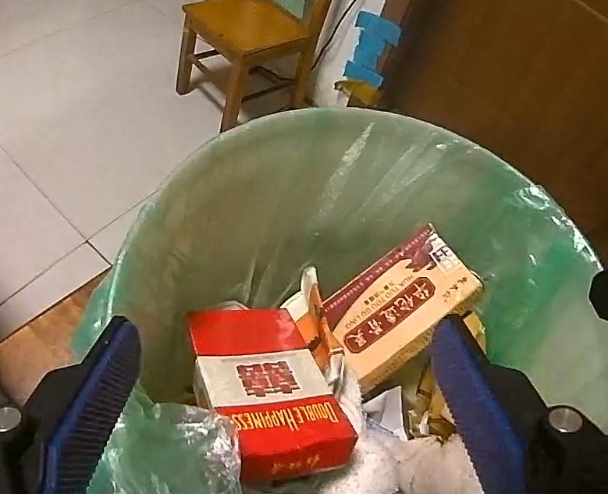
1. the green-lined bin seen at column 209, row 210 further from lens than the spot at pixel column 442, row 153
No
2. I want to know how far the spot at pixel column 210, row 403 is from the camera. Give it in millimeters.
193 millimetres
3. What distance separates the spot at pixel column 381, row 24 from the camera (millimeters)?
1227 millimetres
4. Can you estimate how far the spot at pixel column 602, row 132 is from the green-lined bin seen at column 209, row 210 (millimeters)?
1467 millimetres
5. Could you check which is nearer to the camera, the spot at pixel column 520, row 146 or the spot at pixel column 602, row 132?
The spot at pixel column 602, row 132
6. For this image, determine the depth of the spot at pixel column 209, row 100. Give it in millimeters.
1522 millimetres
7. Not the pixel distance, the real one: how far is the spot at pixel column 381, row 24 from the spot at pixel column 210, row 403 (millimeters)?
1268 millimetres
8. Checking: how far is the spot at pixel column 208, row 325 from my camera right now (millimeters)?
223 millimetres
